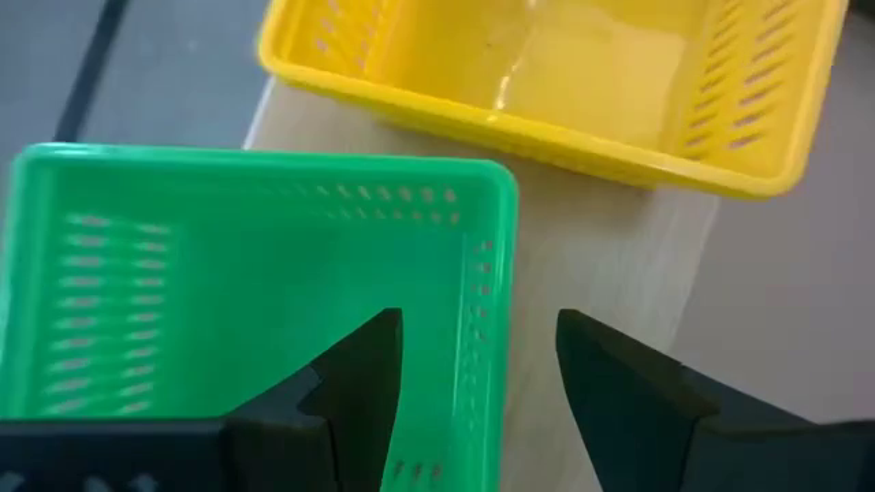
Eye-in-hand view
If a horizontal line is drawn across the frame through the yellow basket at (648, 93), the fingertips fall below it.
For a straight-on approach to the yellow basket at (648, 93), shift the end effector 8.1 cm right and 5.4 cm up.
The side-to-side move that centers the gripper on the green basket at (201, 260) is 11.7 cm left.
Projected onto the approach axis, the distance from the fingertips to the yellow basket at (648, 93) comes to 10.9 cm.
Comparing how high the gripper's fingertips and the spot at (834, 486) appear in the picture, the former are higher.
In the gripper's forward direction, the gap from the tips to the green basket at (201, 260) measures 8.6 cm.
